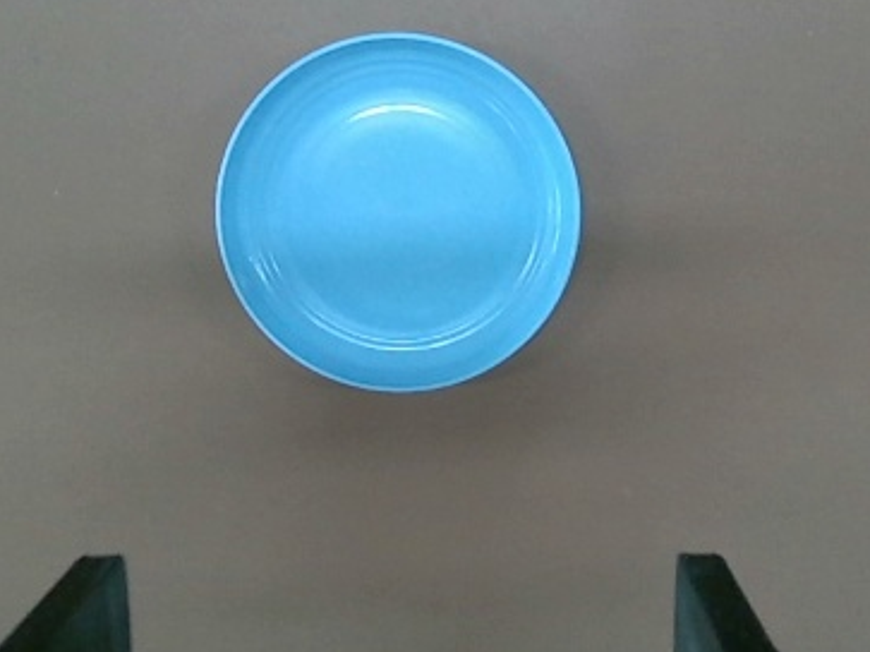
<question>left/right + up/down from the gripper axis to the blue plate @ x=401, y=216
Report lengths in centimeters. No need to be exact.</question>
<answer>2 centimeters left, 3 centimeters up</answer>
